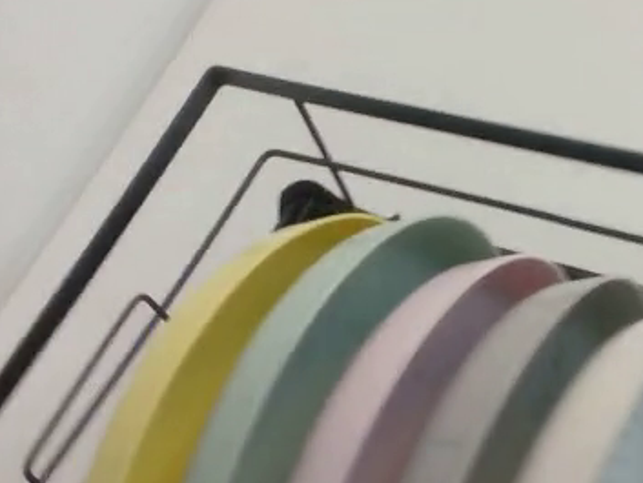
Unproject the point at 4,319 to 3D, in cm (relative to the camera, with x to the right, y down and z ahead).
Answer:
(-17.1, 4.2, 61.5)

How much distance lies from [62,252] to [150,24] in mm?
144

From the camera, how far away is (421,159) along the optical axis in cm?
56.8

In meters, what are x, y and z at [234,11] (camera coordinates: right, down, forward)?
(-0.055, -0.144, 0.691)

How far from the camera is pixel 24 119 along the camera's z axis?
23.57 inches

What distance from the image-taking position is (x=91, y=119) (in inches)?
25.06

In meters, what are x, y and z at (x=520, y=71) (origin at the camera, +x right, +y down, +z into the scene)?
(0.104, -0.089, 0.573)

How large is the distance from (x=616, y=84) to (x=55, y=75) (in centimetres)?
29.9

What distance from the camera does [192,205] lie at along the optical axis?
0.614 m

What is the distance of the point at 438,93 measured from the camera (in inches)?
23.13

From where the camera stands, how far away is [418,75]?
0.601 metres

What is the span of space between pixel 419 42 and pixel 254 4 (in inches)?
5.03

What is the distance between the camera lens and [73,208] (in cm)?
64.2

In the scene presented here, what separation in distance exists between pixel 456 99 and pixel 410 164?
0.149ft

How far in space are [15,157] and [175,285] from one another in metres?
0.113

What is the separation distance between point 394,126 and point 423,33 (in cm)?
6.6

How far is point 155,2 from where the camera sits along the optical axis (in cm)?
65.3

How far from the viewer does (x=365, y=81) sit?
2.014 ft
